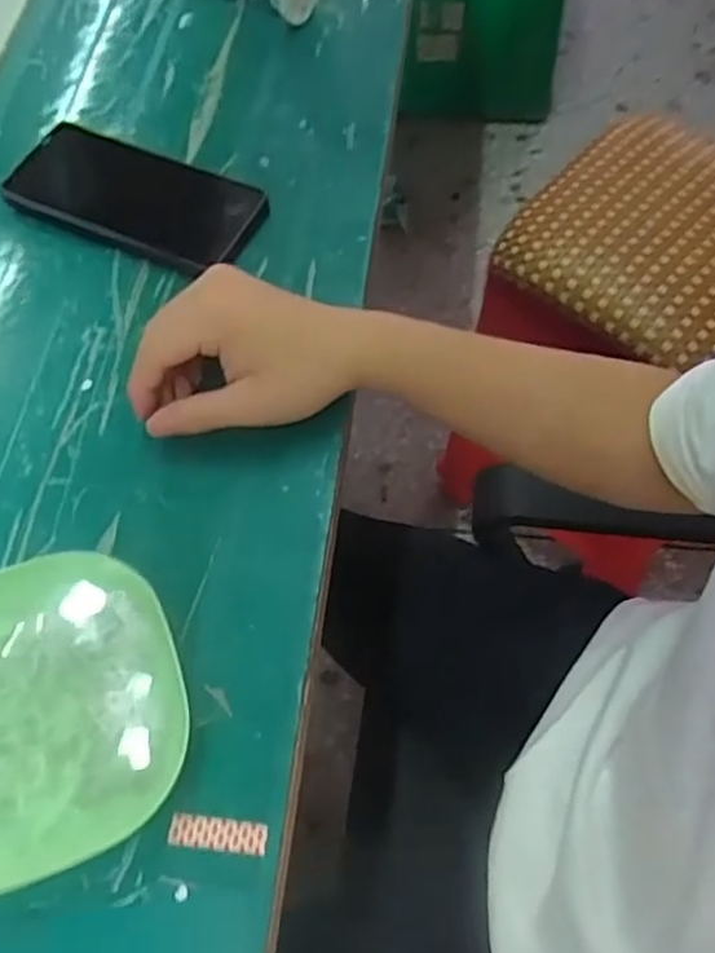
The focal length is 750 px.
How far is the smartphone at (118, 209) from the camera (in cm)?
49.1
